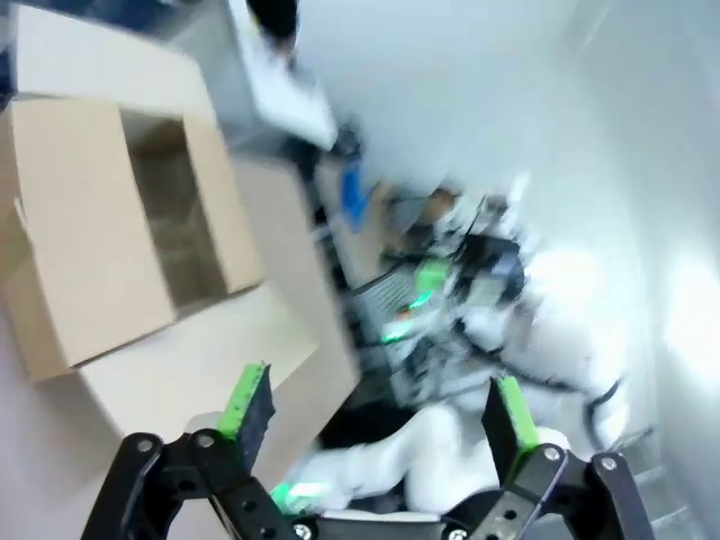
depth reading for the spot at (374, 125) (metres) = 3.02
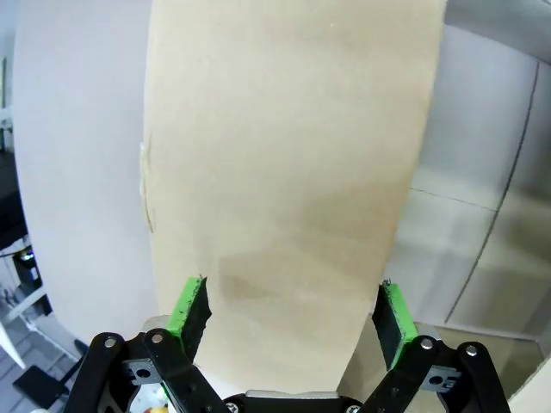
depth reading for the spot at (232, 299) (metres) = 0.16
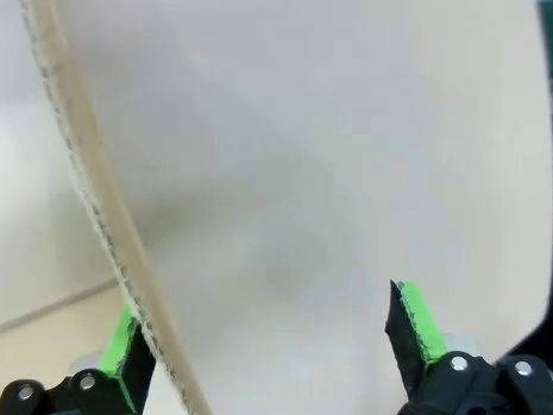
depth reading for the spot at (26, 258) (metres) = 0.26
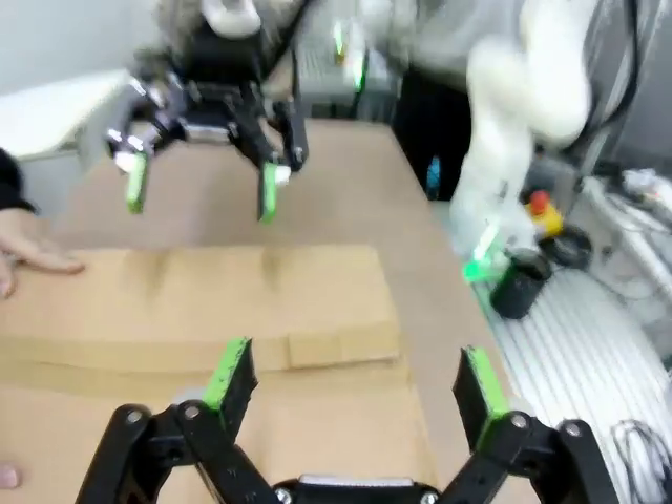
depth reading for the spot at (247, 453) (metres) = 0.20
